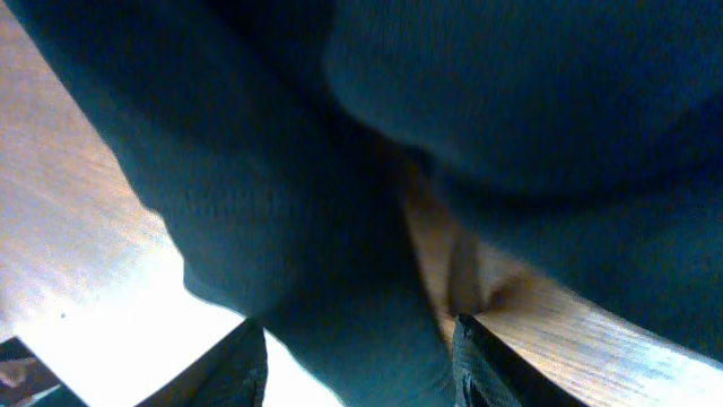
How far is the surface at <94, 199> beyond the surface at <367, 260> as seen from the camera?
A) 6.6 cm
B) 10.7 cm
B
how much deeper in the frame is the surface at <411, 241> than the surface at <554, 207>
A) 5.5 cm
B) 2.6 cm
B
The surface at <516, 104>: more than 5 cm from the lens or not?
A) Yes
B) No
A
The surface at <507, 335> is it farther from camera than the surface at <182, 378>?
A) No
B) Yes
B
